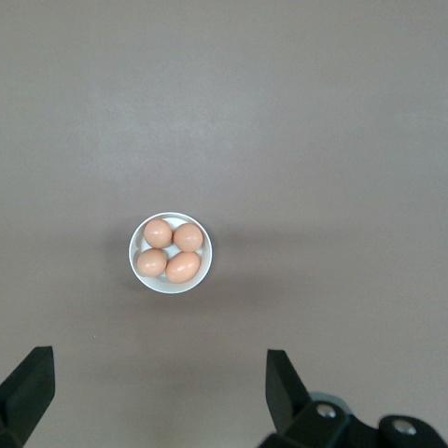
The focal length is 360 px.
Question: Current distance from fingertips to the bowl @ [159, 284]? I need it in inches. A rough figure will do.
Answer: 15

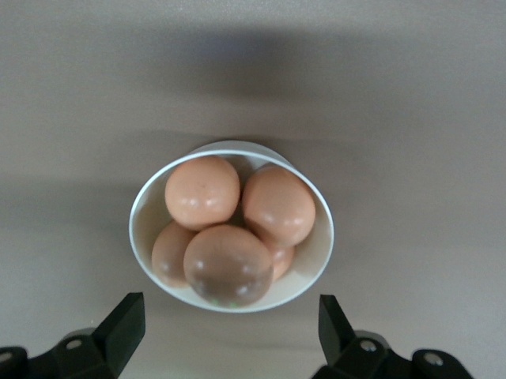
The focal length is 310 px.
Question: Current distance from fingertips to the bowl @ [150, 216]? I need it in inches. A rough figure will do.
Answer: 3

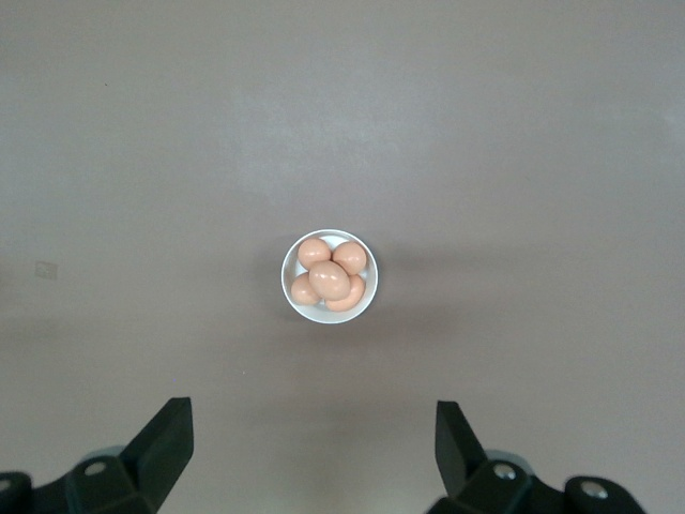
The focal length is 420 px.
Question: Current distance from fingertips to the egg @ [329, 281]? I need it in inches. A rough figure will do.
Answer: 13

